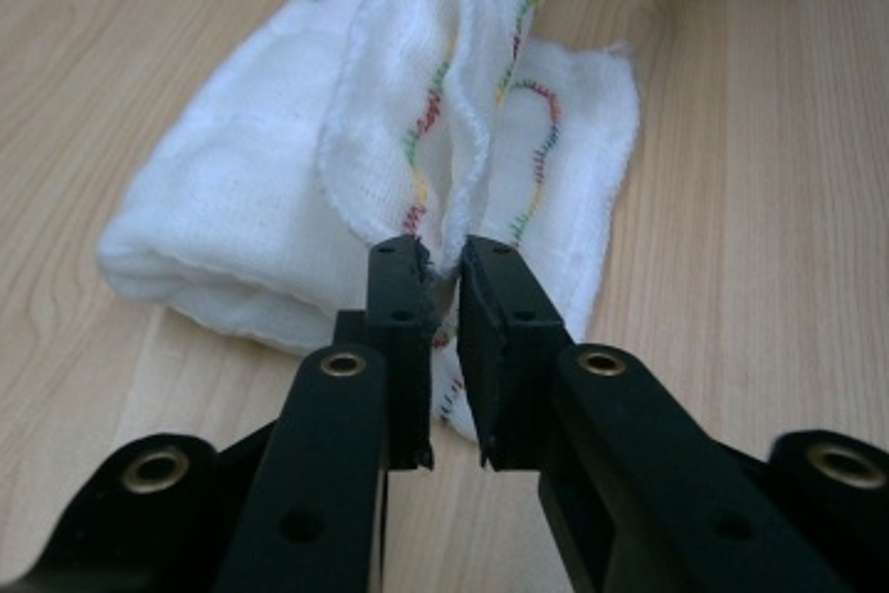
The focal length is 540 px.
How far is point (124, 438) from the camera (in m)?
0.14
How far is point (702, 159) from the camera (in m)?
0.19
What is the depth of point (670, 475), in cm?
5.6
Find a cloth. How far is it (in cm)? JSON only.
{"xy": [388, 119], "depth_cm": 11.7}
